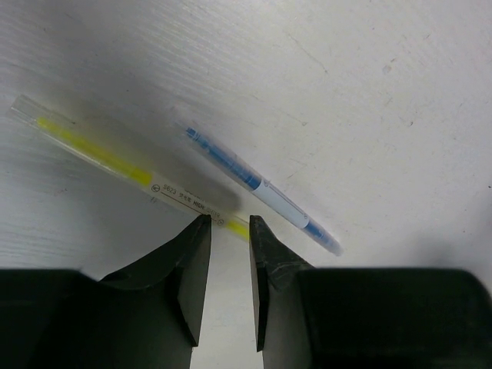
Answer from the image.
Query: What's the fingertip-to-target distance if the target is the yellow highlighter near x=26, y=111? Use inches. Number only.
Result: 3.7
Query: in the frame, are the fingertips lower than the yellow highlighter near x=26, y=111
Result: yes
